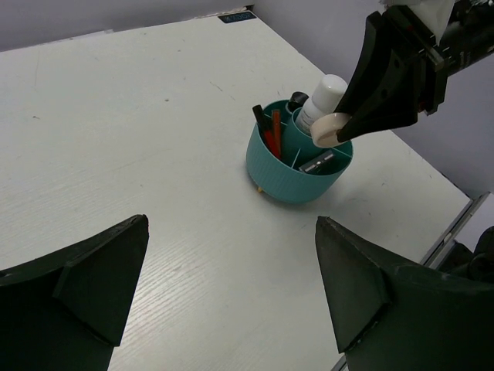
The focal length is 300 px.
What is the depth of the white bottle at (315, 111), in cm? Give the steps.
Actual size ≈ 8.0 cm
Endpoints: (302, 131), (340, 77)
Apparent size = √((340 - 302)² + (131 - 77)²) = 66 px
Distance = focal length · actual size / apparent size = 300 · 8.0 / 66 = 36.4 cm
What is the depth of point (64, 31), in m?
0.59
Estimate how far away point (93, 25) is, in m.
0.61
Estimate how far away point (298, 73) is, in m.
0.69
